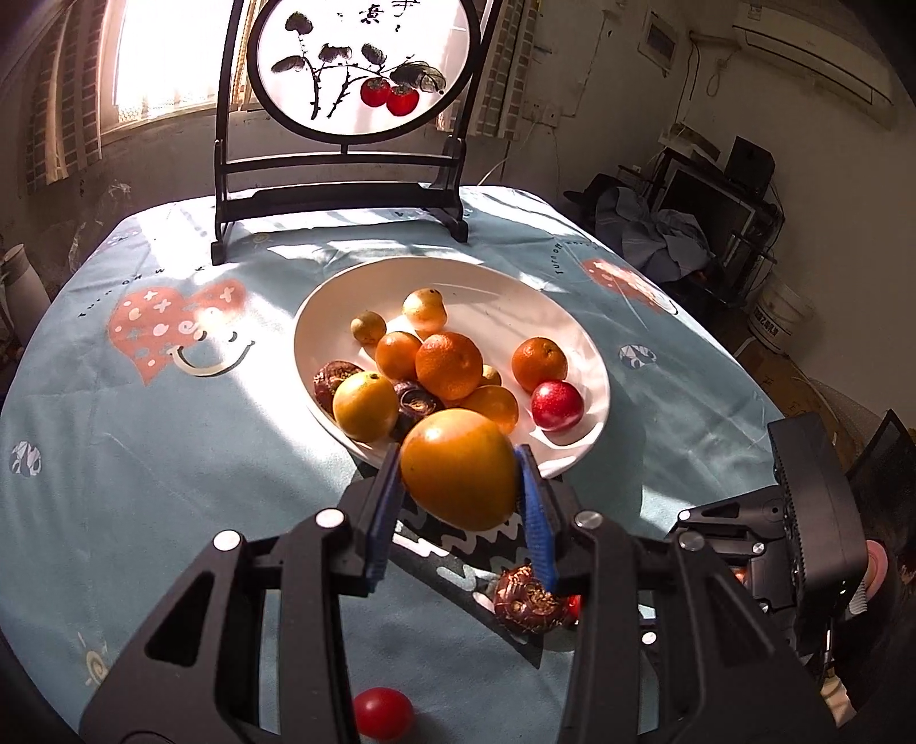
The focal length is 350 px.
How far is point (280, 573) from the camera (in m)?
0.06
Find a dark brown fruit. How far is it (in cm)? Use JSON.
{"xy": [329, 378], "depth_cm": 21.2}
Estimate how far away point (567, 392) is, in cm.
23.8
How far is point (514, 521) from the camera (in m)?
0.21
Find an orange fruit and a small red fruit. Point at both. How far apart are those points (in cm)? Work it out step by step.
Orange fruit: at (459, 469), depth ≈ 9.7 cm
Small red fruit: at (558, 406), depth ≈ 23.6 cm
Difference across the image ≈ 6.9 cm
Depth difference = 23.6 − 9.7 = 13.9 cm
Distance = √(difference across the image² + depth difference²) = √(6.9² + 13.9²) = 15.5 cm
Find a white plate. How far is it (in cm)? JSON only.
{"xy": [491, 305], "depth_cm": 36.5}
